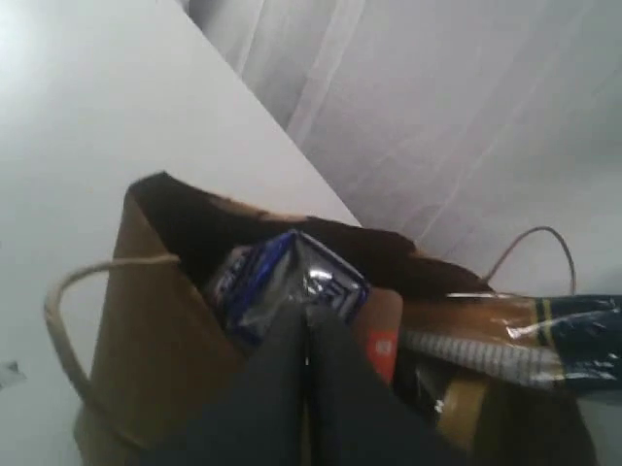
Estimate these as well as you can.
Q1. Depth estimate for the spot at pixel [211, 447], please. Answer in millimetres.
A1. 61 millimetres.

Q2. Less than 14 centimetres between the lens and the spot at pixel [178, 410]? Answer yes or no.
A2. No.

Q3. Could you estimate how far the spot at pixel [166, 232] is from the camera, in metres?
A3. 0.241 metres.

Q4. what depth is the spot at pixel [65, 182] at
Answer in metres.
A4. 0.562 metres.

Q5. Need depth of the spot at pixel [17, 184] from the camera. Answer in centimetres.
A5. 53.2 centimetres.

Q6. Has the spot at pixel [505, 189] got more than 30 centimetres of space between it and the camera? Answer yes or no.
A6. Yes.

